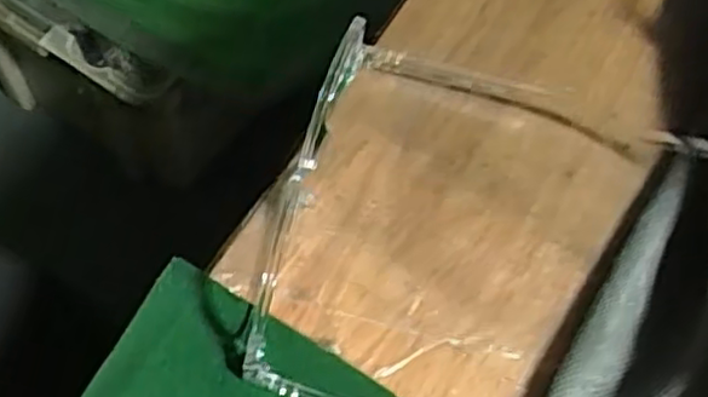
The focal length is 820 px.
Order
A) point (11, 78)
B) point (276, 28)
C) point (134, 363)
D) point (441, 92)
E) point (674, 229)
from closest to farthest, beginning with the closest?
point (134, 363) < point (674, 229) < point (441, 92) < point (276, 28) < point (11, 78)

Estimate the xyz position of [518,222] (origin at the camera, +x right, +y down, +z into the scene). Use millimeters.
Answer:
(65, 10, 338)

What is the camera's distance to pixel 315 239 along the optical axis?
1.057 ft

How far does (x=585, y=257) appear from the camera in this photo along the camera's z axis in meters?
0.336

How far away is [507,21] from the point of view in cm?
38.0

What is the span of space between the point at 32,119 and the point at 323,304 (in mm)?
887

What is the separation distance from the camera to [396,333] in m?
0.309

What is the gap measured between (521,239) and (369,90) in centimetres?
9.0

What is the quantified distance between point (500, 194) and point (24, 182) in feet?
3.125

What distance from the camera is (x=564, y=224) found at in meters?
0.341

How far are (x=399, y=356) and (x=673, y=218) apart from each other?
0.119m

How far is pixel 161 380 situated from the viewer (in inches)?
11.23

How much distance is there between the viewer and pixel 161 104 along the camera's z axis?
2.809 ft

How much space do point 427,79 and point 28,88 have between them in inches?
32.15

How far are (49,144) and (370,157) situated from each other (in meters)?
0.875

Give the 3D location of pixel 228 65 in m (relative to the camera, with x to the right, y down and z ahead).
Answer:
(-0.123, -0.129, 0.790)

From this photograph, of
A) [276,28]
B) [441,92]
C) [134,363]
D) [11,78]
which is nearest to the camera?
[134,363]

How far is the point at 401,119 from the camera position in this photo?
1.165 ft

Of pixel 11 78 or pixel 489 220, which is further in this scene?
pixel 11 78

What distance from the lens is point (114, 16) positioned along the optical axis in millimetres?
797

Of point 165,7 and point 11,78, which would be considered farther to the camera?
point 11,78

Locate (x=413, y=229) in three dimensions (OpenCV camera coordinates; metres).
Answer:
(0.023, 0.012, 0.327)

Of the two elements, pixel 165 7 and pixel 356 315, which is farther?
pixel 165 7
